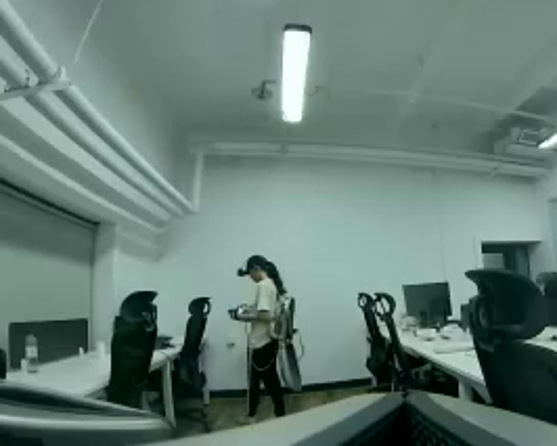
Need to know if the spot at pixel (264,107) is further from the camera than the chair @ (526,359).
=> yes
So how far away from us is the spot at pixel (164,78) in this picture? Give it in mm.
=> 3400 mm
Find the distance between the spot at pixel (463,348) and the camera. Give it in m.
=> 1.616 m
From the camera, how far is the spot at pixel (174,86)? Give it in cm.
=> 353.3 cm
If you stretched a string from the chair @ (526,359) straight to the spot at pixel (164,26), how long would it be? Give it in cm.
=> 338.5 cm
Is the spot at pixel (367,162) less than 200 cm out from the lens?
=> no
